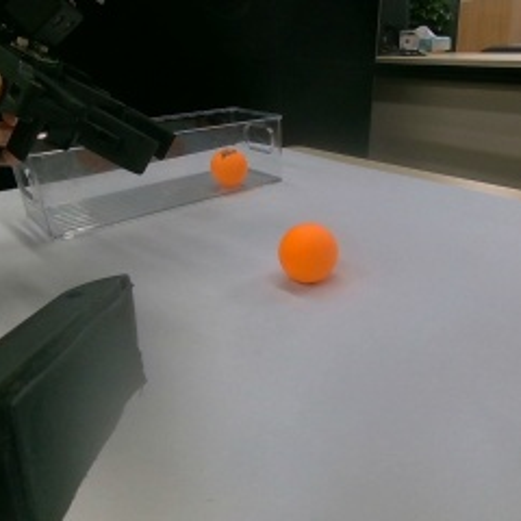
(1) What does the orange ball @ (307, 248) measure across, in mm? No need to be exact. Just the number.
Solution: 37
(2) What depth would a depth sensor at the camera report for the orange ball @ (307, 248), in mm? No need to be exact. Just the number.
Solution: 296
